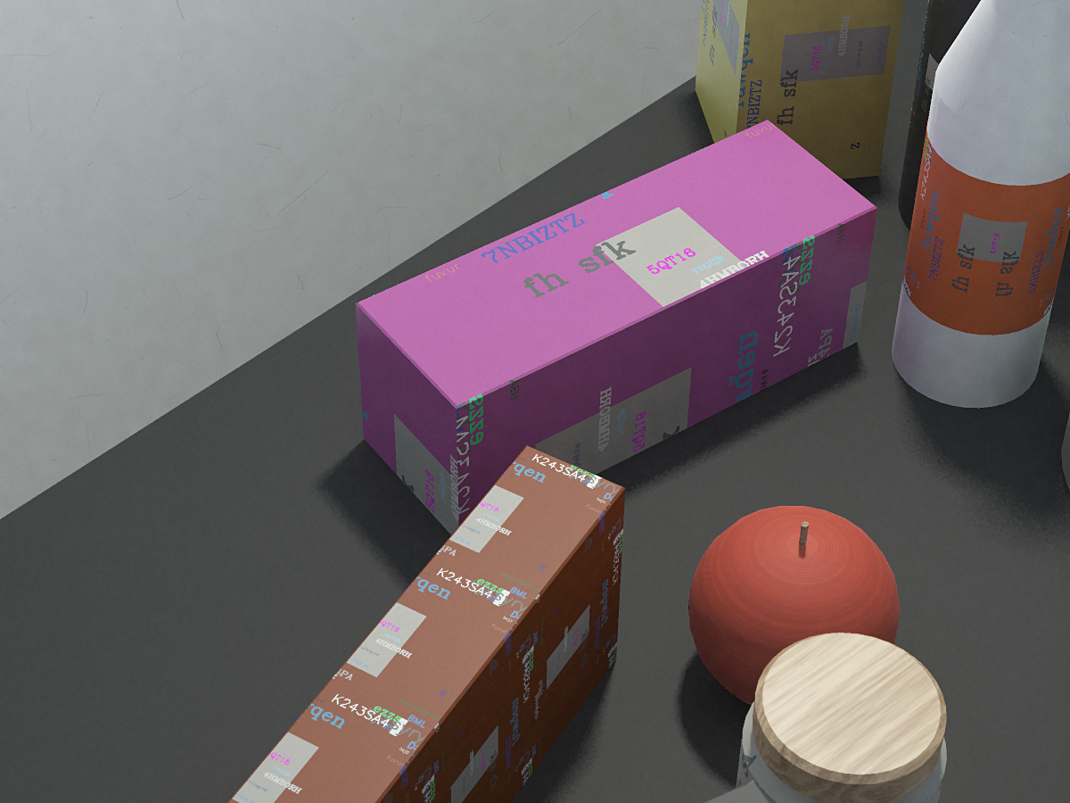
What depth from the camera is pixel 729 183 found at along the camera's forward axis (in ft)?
3.013

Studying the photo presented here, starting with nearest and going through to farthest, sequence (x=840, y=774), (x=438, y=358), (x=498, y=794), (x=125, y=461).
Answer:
(x=840, y=774) → (x=498, y=794) → (x=438, y=358) → (x=125, y=461)

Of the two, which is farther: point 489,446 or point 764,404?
point 764,404

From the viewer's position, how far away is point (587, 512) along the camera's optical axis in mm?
767

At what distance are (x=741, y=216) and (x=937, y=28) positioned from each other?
0.120m

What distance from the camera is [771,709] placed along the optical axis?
26.32 inches

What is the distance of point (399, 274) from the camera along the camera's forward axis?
988 mm

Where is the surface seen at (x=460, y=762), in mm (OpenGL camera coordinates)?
(-24, -114, -733)

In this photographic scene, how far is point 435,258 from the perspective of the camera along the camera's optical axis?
0.996m

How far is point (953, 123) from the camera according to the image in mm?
849

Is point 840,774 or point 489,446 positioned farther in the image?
point 489,446

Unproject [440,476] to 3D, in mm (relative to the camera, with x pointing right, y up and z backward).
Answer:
(-36, -28, -866)

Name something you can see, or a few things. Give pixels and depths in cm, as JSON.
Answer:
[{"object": "box", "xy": [615, 319], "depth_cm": 86.1}]

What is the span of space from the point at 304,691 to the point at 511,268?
0.179m

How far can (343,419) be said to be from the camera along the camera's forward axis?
3.037 ft

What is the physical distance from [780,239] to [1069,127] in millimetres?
119

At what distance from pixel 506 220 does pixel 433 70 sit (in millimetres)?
553

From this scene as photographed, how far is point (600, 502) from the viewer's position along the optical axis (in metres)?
0.770
